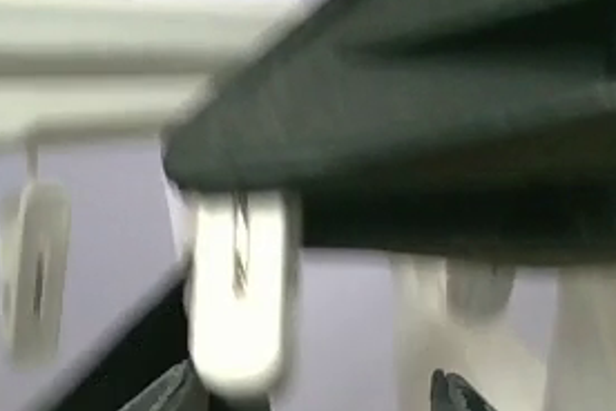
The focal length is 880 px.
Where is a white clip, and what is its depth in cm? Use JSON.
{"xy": [246, 235], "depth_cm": 14.3}
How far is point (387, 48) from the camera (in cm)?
14.1
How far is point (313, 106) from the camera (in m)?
0.139
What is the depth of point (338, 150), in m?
0.135
